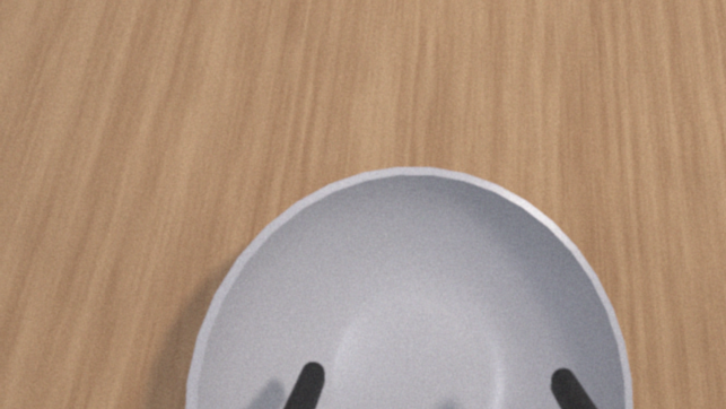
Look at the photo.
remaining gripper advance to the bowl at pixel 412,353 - 1.3 in
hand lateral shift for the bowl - left by 0.3 in
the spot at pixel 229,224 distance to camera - 7.2 in
